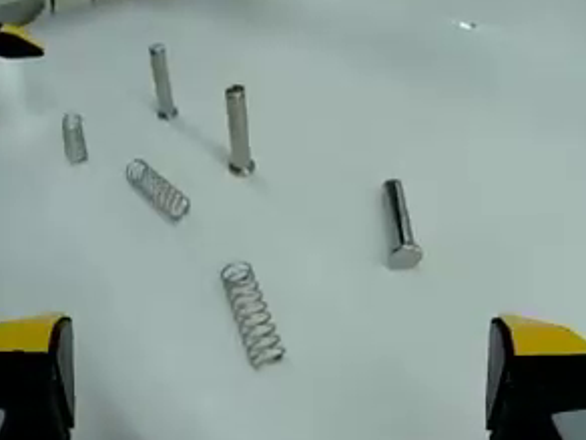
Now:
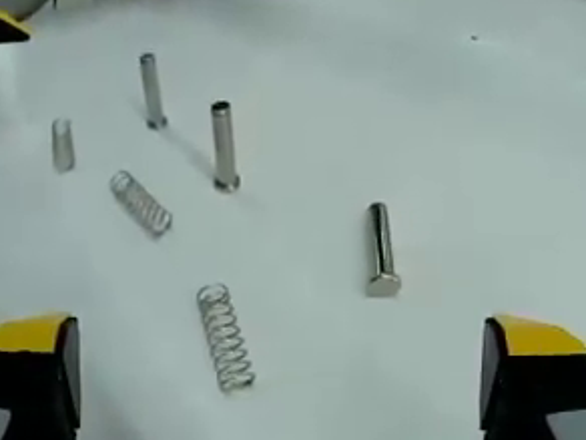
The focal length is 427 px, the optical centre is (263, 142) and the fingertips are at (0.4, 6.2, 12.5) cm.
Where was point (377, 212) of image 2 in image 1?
[392, 188]
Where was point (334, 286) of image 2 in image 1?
[353, 261]
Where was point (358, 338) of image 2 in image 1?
[378, 313]
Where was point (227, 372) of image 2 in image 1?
[257, 347]
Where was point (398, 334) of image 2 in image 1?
[417, 310]
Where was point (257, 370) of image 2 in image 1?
[285, 345]
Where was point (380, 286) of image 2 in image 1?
[401, 257]
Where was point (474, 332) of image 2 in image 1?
[481, 330]
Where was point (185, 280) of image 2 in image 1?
[206, 260]
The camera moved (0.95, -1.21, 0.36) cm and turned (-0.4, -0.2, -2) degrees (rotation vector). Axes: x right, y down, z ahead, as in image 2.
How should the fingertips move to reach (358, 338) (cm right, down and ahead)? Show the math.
Match in image 1: (378, 313)
Lens distortion: too large to triangulate
Depth: about 17.7 cm
Right of the camera: about 4.3 cm
Down from the camera: about 9.0 cm
From the fingertips = (right, down, depth) - fingertips = (4.3, 9.0, 17.7) - (0.4, 6.2, 12.5) = (3.9, 2.8, 5.2) cm
Between the fingers? no
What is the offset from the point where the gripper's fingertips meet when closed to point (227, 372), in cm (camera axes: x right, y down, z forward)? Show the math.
Match in image 1: (257, 347)
Lens distortion: too large to triangulate
Depth: about 16.5 cm
Right of the camera: about -1.6 cm
Down from the camera: about 10.0 cm
From the fingertips = (right, down, depth) - fingertips = (-1.6, 10.0, 16.5) - (0.4, 6.2, 12.5) = (-2.0, 3.8, 4.0) cm
Between the fingers? no
